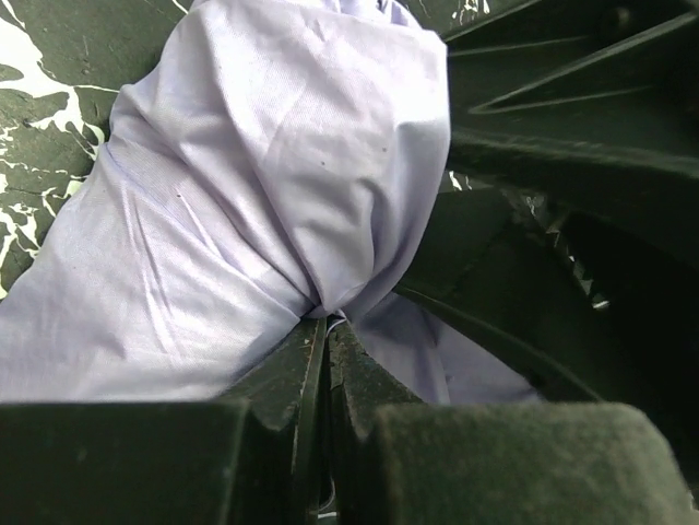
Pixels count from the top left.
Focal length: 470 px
Prompt: point (199,253) or point (306,441) nearer to camera
Answer in a sentence.
Response: Pretty sure it's point (306,441).

Prompt: If you stretched a string from point (688,389) straight to point (44,129), how long would it be? No need to be exact. Tell me briefly.
Response: Just about 7 inches.

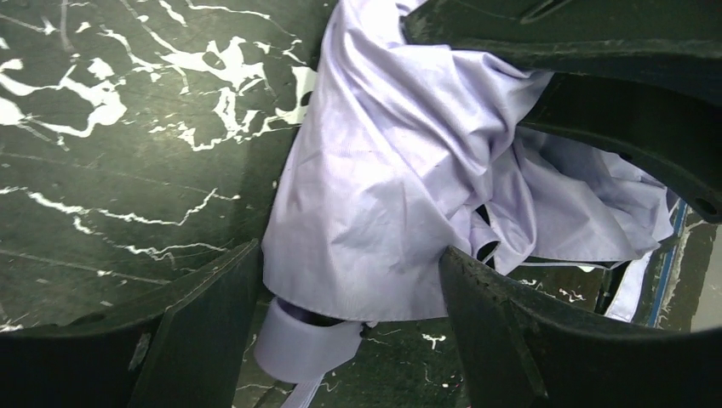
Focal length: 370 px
Prompt: point (391,22) or point (77,264) nearer to camera
Answer in a sentence.
Response: Pretty sure it's point (391,22).

Prompt: If you stretched a string from point (331,207) straight to point (71,122), how long would it be? No need to be exact. Tell me briefly.
Response: Just about 4 inches.

